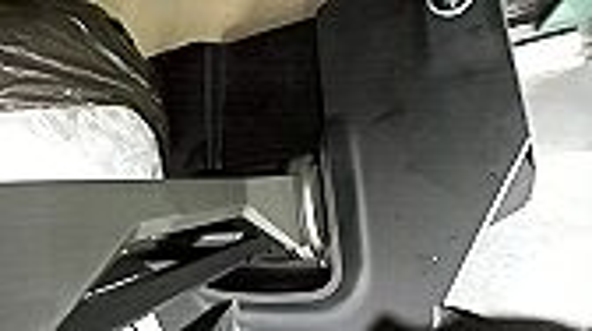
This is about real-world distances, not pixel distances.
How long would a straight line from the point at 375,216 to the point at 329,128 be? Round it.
Approx. 14 centimetres

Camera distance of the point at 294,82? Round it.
Approx. 50 centimetres

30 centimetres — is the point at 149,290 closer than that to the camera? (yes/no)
Yes

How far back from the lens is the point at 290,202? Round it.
Approx. 35 centimetres

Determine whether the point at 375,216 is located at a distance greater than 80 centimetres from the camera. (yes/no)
No

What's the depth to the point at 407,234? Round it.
Approx. 42 centimetres

